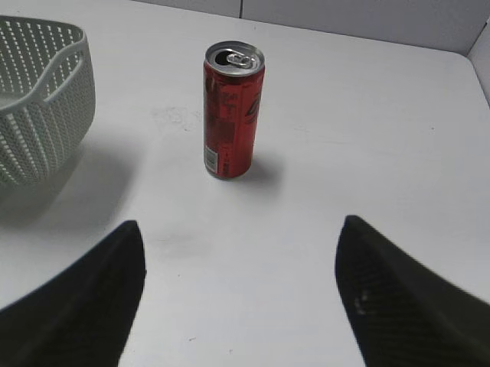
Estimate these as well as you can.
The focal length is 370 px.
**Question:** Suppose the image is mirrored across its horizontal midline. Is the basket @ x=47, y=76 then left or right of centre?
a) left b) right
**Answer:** a) left

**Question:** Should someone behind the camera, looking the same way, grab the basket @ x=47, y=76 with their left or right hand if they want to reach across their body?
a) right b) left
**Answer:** a) right

